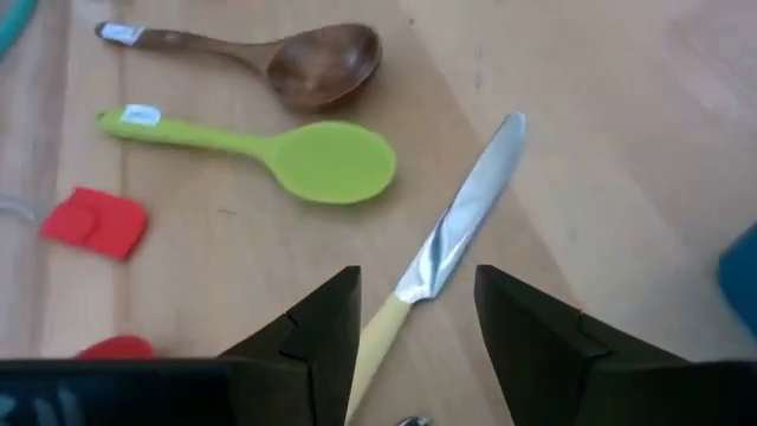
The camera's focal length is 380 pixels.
How far should the end effector advance along its axis to be level with the green spoon @ (296, 154)? (Unit: cm) Just the number.
8.7
How far should the end effector advance along its axis to be level with the red spatula? (Unit: cm) Just the number.
9.1
How far should the end effector advance along its axis to be level with the wooden spoon @ (296, 65)? (Unit: cm) Just the number.
13.5
How far should the end effector advance along its axis to be level with the knife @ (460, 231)? (Unit: cm) Just the number.
5.7
gripper has to go right for the red spatula? True or false?
false
From the wrist cam's point of view, where is the green spoon @ (296, 154) relative to the gripper's aim, horizontally and vertically? (Unit: cm) Just the number. Use signs: + is right and down.
(-5.1, -1.8)
Is it a move to the right to line the TCP up with the knife? True or false?
true
